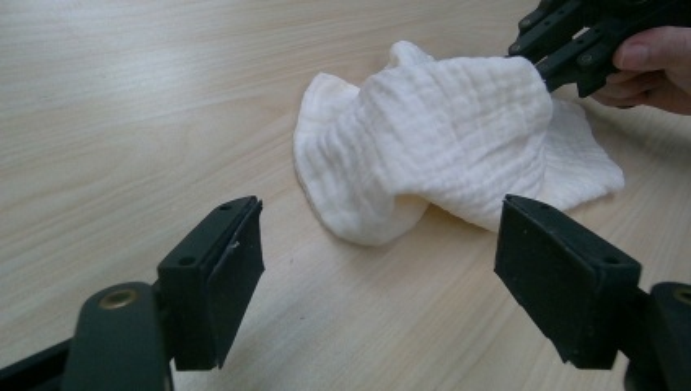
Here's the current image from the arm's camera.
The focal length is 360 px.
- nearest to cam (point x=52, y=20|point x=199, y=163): point x=199, y=163
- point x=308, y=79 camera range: 23.2cm
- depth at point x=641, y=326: 6.1cm
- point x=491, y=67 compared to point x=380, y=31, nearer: point x=491, y=67
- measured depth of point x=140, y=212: 14.7cm
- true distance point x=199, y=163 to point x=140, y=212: 3.5cm
